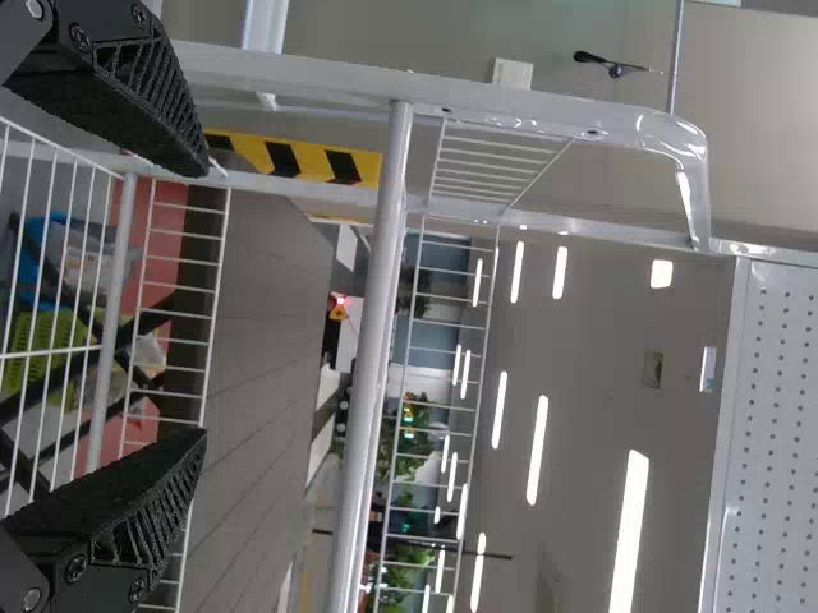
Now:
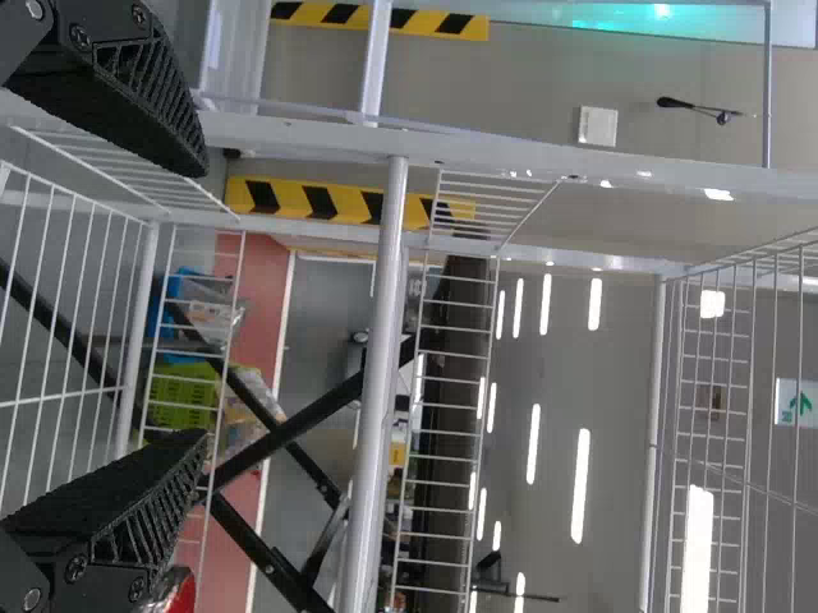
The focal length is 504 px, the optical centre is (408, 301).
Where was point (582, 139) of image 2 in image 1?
hidden
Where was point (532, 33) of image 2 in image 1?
out of view
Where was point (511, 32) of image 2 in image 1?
out of view
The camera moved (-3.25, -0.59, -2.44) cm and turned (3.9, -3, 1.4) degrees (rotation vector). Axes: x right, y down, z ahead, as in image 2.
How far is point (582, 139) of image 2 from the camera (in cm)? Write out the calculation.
In image 1: hidden, so can't triangulate
Depth by eye ≈ 156.4 cm
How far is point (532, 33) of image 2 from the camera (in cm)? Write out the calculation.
In image 1: out of view, so can't triangulate
Depth by eye ≈ 161.7 cm
